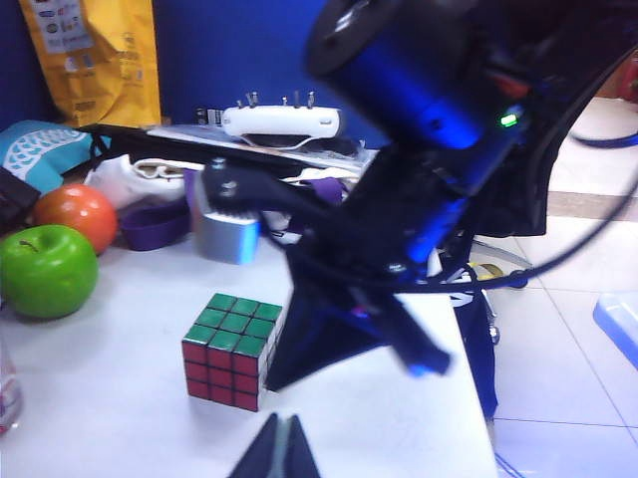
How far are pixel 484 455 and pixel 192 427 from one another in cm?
20.9

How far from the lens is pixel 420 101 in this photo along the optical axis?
19.7cm

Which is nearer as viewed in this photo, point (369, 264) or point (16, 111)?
point (369, 264)

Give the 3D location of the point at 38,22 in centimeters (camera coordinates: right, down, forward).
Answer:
(-39.9, -30.1, 62.3)

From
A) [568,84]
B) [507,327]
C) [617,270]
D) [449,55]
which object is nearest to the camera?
[449,55]

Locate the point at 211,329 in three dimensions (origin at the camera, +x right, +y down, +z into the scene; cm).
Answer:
(-8.4, 6.5, 32.9)

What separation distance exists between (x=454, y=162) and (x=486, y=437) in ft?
0.735

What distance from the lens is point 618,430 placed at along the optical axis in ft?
4.281

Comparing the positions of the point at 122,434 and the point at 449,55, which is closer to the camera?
the point at 449,55

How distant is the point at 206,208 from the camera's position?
8.22 inches

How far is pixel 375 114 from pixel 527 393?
1.429 meters

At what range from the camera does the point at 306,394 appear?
1.169ft

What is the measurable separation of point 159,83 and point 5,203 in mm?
373

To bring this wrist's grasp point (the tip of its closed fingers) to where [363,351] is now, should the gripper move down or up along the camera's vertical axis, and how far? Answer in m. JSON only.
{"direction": "down", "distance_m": 0.024}

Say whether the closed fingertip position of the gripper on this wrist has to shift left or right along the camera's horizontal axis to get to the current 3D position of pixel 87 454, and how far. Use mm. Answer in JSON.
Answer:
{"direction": "left", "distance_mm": 150}

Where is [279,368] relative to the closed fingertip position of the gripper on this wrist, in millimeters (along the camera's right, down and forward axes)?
(-19, 37, 168)

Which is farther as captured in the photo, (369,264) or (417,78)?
(369,264)

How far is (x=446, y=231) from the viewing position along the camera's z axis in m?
0.239

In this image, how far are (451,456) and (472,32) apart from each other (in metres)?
0.274

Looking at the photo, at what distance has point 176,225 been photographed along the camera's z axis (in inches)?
19.72

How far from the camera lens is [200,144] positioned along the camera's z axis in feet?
1.898

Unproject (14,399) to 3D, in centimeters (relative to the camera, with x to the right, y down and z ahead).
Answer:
(-22.0, 11.2, 31.7)

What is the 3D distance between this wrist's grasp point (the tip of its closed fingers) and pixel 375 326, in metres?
0.126

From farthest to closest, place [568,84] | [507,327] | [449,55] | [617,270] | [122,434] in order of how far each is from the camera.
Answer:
[617,270]
[507,327]
[122,434]
[568,84]
[449,55]

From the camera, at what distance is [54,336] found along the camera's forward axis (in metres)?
0.386

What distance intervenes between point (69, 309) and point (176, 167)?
0.583 ft

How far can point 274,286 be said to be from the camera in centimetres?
46.8
